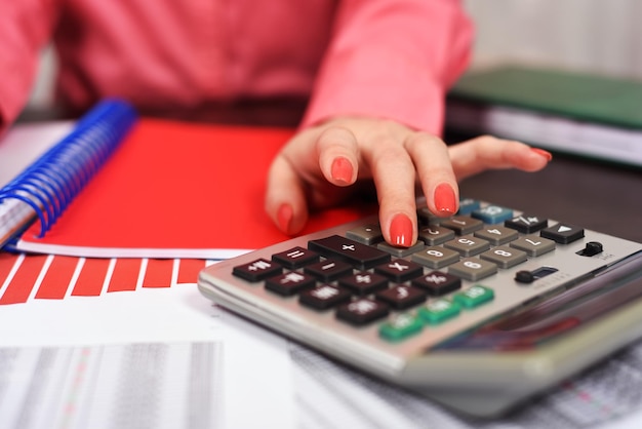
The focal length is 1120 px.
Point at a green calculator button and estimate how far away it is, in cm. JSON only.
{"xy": [438, 311], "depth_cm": 37.4}
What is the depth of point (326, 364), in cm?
38.6
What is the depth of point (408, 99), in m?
0.591
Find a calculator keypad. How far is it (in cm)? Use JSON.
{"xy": [411, 270], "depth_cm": 40.5}
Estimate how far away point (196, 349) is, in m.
0.395
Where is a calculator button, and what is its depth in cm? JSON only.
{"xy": [349, 251], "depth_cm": 42.5}
